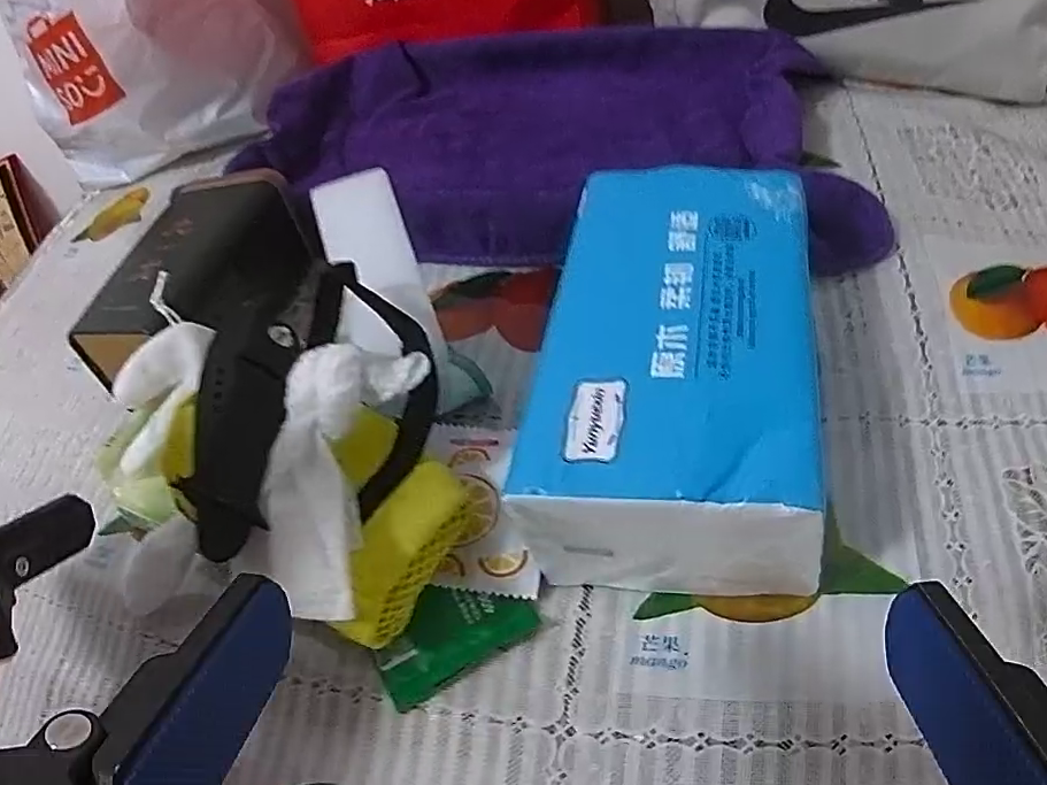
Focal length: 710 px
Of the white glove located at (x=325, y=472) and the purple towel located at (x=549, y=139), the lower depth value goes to the white glove.
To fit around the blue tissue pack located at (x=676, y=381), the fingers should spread 3.3 inches.
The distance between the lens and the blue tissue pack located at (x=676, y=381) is 7.9 inches.
